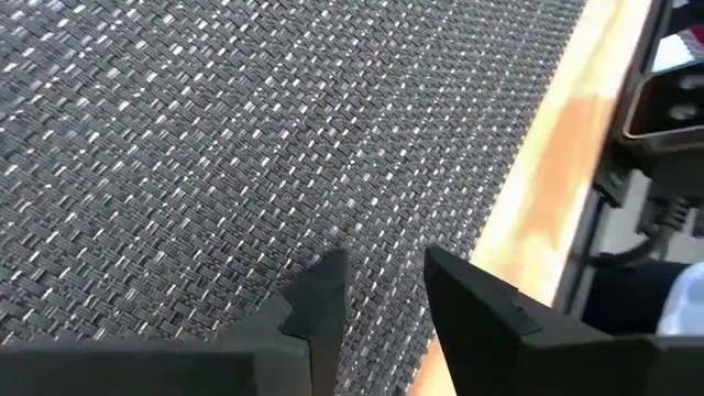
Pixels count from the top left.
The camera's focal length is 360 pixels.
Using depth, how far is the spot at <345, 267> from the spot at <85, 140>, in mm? The estimated distance from the spot at <85, 140> to the spot at <345, 267> is 71 millimeters.
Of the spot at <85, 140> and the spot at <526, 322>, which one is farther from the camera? In this photo, of the spot at <526, 322> and the spot at <85, 140>, the more distant one is the spot at <85, 140>.
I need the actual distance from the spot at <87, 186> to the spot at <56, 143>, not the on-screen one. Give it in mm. Between the spot at <87, 186> and the spot at <56, 143>, the distance is 12 millimeters.
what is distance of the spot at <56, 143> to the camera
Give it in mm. The range from the camera to the spot at <56, 143> is 84 millimeters.
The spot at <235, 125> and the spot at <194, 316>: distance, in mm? In the real scene, the spot at <235, 125> and the spot at <194, 316> are separated by 54 millimeters, point to point.
